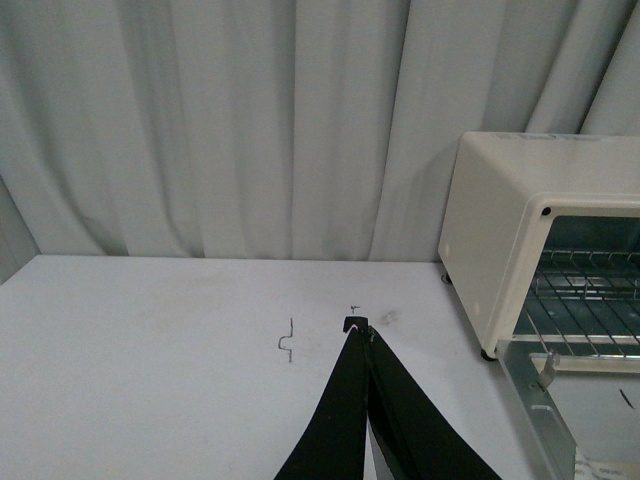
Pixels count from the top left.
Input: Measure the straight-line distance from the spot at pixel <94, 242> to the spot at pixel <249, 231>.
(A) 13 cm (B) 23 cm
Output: (B) 23 cm
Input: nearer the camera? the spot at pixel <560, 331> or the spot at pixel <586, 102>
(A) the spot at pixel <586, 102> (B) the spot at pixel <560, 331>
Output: (B) the spot at pixel <560, 331>
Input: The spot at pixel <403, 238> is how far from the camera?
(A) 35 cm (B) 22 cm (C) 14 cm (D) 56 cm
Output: (D) 56 cm
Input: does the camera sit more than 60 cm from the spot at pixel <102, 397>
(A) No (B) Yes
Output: (A) No
